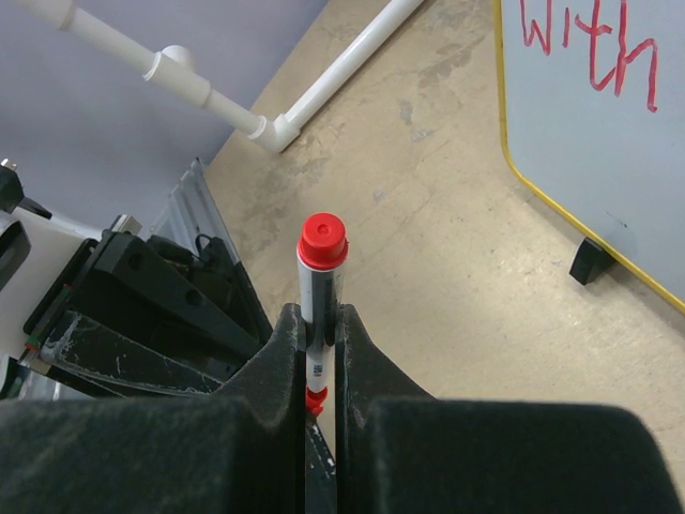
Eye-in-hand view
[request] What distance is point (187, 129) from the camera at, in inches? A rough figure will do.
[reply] 28 in
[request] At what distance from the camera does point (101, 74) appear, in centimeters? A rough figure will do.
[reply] 62 cm
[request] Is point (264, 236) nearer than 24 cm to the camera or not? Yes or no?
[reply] no
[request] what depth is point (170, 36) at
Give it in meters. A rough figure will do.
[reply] 0.62 m
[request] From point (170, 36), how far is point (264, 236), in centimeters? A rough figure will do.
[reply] 31 cm
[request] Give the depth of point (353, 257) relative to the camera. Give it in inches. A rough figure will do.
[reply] 18 in
